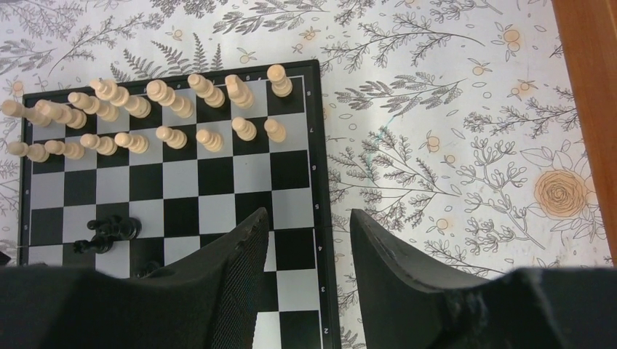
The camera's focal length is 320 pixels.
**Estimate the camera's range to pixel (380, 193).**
268mm.

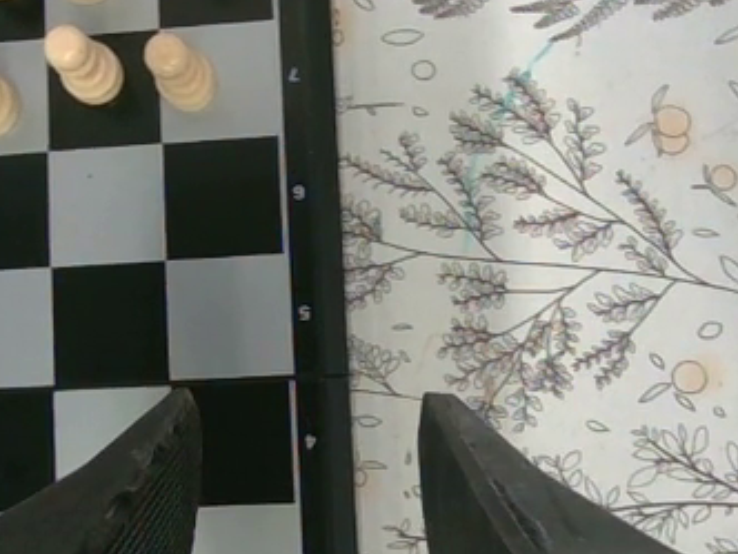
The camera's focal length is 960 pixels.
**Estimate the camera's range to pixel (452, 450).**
116mm.

